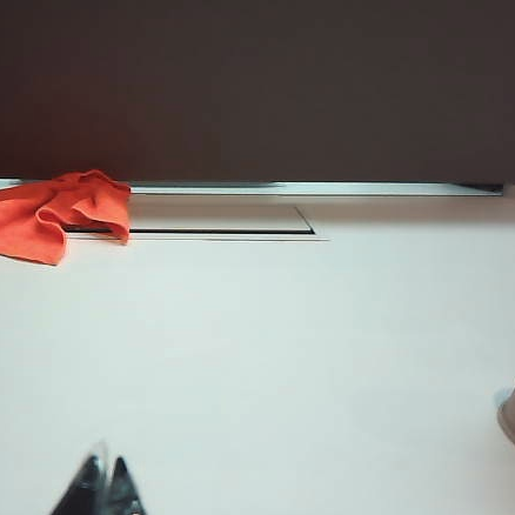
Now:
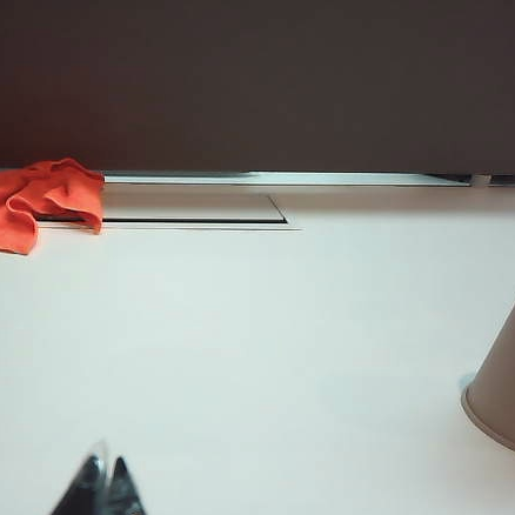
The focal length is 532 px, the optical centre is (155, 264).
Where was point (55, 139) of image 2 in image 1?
[83, 151]
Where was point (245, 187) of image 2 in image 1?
[271, 197]
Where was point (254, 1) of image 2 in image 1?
[281, 13]
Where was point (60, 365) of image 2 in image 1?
[90, 375]
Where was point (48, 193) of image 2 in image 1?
[76, 204]
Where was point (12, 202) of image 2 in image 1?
[41, 213]
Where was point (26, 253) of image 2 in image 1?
[55, 263]
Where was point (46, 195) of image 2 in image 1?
[74, 206]
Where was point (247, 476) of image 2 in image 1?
[280, 491]
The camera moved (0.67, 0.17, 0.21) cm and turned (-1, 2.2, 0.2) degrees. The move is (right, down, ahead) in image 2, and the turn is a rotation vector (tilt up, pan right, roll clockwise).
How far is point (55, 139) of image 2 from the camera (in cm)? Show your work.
Match in image 1: (83, 151)
Lens distortion: small
With the camera's turn undone = (83, 151) rotated by (1, -2.2, -0.2) degrees = (61, 141)
Shift in x = 61 − 55 = 6 px, too small to triangulate
Depth by eye ≈ 67.1 cm
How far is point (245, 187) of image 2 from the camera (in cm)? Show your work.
Match in image 1: (271, 197)
Lens distortion: small
With the camera's turn undone = (271, 197) rotated by (1, -2.2, -0.2) degrees = (250, 188)
Shift in x = 250 − 245 = 5 px, too small to triangulate
Depth by eye ≈ 72.1 cm
